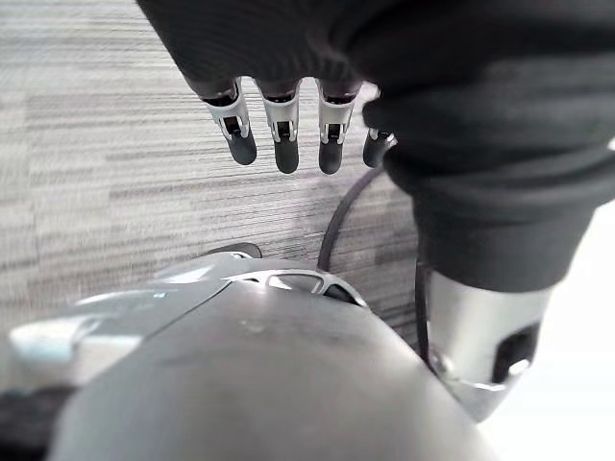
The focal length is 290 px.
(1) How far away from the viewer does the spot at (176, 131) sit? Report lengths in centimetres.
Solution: 55.4 centimetres
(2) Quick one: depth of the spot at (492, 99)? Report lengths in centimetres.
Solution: 4.7 centimetres
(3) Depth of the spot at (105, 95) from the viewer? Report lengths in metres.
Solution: 0.529 metres
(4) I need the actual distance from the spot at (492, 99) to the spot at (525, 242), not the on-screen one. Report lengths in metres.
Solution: 0.032 metres
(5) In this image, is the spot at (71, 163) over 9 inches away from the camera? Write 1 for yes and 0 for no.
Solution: 1
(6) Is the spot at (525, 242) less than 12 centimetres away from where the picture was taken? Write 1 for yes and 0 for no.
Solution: 1
